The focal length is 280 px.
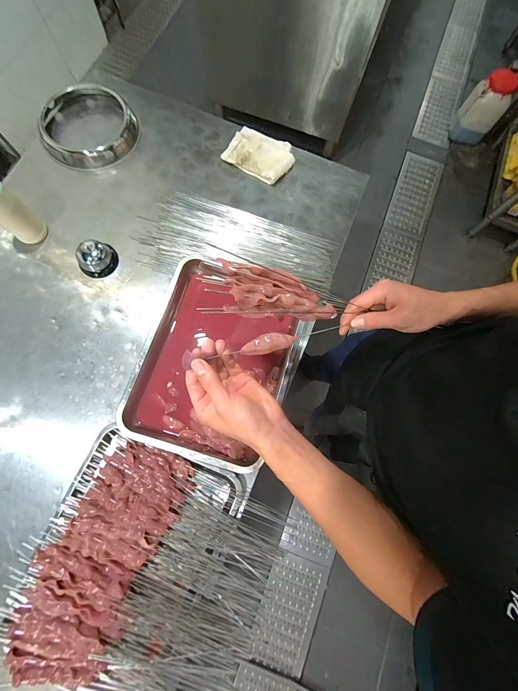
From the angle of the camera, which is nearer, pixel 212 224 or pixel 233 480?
pixel 233 480

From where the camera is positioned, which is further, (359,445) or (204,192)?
(204,192)

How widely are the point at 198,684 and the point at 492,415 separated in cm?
59.8

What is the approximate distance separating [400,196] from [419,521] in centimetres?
180.3

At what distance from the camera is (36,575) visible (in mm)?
420

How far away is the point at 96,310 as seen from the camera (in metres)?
0.59

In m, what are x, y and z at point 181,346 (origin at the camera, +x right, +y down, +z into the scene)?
(-0.165, 0.002, 0.592)

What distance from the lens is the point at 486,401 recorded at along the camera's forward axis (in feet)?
1.10

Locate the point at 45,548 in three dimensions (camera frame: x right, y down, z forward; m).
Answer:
(-0.332, 0.316, 0.433)

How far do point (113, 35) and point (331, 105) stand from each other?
5.410ft

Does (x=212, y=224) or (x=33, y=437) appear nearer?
(x=33, y=437)

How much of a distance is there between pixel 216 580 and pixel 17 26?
2324 mm

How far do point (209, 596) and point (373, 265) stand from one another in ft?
5.08

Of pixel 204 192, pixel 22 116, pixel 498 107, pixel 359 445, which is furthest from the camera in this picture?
pixel 498 107

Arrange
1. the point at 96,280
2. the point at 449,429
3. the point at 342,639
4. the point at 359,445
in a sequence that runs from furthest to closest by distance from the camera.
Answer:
the point at 342,639
the point at 96,280
the point at 359,445
the point at 449,429

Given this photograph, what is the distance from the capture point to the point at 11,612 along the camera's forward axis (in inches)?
16.36

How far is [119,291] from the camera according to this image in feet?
2.00

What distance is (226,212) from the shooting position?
2.152 ft

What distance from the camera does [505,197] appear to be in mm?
1494

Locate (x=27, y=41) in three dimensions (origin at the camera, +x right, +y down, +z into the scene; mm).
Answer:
(-1124, -1478, 1352)

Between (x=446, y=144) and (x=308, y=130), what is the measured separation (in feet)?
3.14

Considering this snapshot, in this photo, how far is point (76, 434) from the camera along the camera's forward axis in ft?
1.77

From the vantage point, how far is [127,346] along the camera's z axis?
58.7cm
